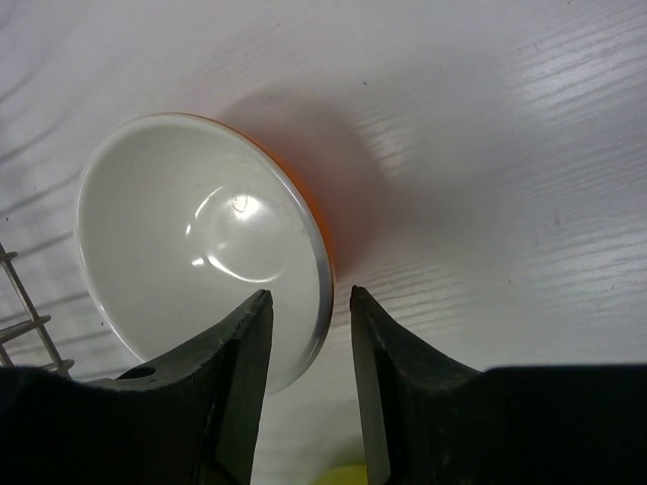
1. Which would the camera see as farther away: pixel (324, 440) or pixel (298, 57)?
pixel (324, 440)
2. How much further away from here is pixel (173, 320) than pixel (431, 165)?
around 2.9 cm
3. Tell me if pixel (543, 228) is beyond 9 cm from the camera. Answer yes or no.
yes
